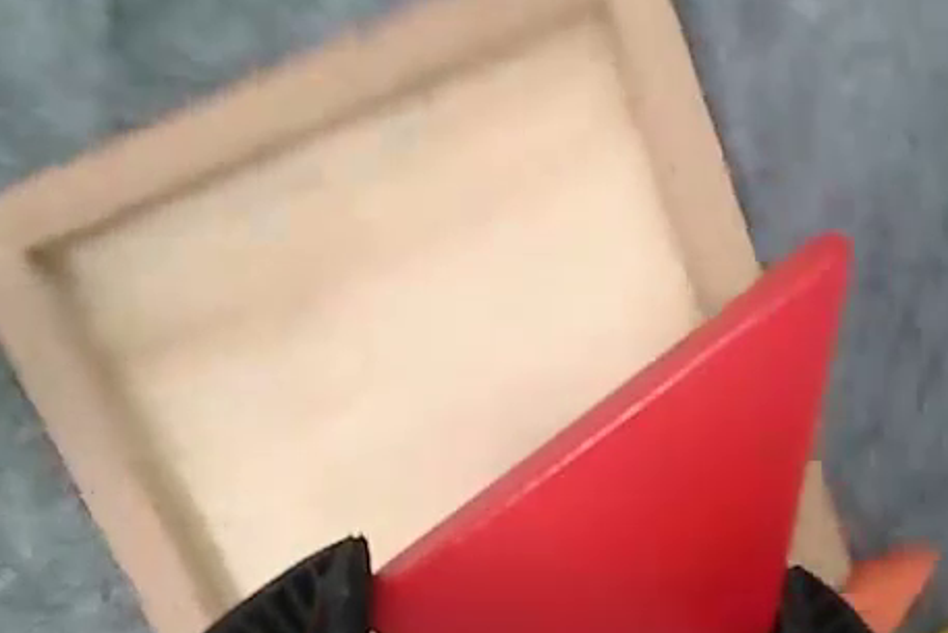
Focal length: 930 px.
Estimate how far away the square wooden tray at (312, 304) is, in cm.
16.3
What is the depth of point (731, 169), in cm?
17.2
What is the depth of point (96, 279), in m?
0.164
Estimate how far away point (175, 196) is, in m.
0.162
